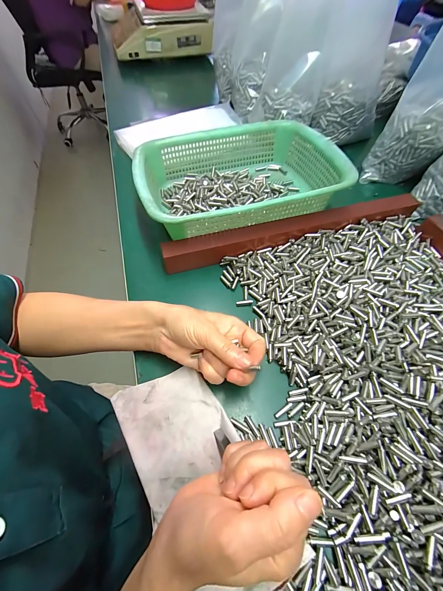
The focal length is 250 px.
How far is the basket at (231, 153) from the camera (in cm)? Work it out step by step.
Edges: (138, 196), (345, 155)
Actual span ≈ 33.5 cm
Span in the image = √((345 - 138)² + (196 - 155)²) = 211 px
Distance = focal length × actual span / span in the image = 250 × 33.5 / 211 = 39.7 cm
